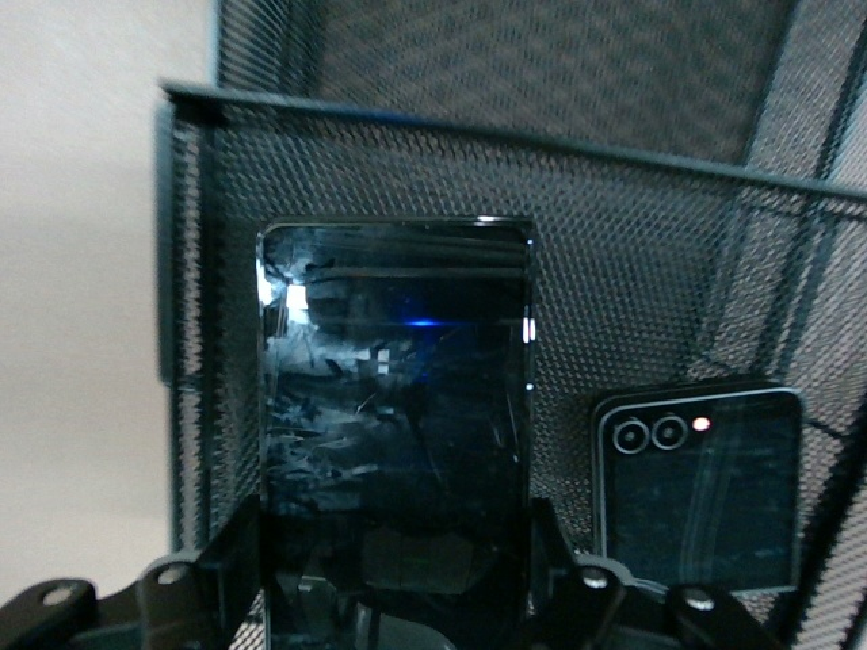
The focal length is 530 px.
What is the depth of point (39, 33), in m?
0.255
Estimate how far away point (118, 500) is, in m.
0.330
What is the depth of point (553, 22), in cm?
26.4
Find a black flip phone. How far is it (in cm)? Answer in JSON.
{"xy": [696, 461], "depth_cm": 17.7}
